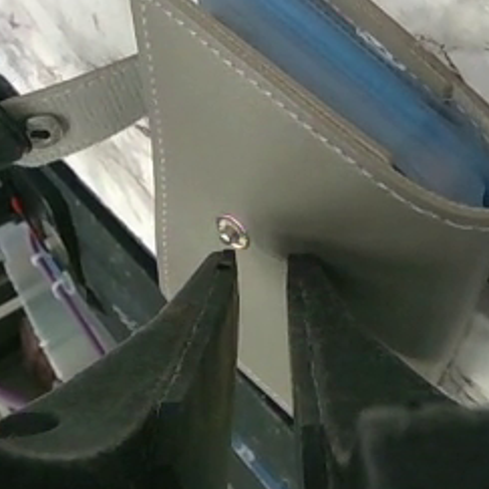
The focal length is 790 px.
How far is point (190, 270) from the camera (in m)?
0.189
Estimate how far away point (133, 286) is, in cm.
39.0
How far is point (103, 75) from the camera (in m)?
0.174
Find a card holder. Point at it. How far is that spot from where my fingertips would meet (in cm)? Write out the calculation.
Where the fingertips would meet: at (263, 270), depth ≈ 14.9 cm
Card holder: at (258, 149), depth ≈ 13.3 cm
Forward = object depth − fingertip depth = 13.3 − 14.9 = -1.6 cm
Right of the fingertips ≈ 0.0 cm
Down from the fingertips ≈ -2.2 cm
Distance = √(forward² + right² + down²) = √((-1.6)² + 0.0² + (-2.2)²) = 2.7 cm
